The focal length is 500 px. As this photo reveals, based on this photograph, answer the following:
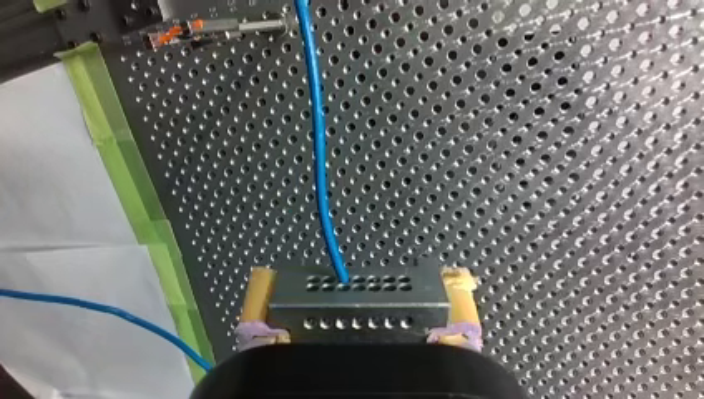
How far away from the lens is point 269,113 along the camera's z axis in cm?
47.3

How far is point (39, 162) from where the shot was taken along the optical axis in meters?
0.576

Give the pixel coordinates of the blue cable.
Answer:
(319,150)

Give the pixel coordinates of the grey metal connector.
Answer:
(357, 305)

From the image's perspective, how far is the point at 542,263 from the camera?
0.458m

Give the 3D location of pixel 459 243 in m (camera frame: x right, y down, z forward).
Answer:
(0.099, 0.028, 0.472)

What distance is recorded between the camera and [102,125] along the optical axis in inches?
20.86

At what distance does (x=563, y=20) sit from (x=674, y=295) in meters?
0.254

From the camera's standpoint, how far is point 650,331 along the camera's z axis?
0.455 meters

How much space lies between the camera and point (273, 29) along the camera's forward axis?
0.422 meters

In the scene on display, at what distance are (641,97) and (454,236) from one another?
7.43 inches

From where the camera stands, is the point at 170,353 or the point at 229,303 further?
the point at 170,353

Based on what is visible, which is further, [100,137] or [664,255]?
[100,137]

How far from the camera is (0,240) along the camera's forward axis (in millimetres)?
655

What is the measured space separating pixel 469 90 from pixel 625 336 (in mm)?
269

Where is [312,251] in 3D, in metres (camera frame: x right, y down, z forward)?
(-0.043, 0.040, 0.519)

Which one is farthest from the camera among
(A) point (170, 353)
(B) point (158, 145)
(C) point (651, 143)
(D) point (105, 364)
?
(D) point (105, 364)

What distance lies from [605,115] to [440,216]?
0.525 feet

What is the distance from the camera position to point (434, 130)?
438 millimetres
